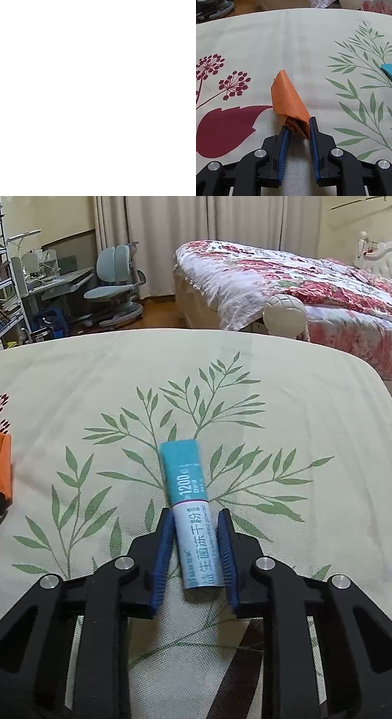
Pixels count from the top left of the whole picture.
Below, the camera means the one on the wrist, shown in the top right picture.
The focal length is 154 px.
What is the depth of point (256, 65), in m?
0.188
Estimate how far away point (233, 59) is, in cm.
19.8
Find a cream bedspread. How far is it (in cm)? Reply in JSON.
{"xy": [297, 37], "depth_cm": 22.8}
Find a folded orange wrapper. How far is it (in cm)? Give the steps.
Position in the image: (289, 97)
Edge pixels: (273, 80), (306, 139)
Apparent span = √((306 - 273)² + (139 - 80)²) = 68 px
True span ≈ 5.1 cm
Distance = focal length · true span / apparent span = 154 · 5.1 / 68 = 11.5 cm
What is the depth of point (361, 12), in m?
0.309
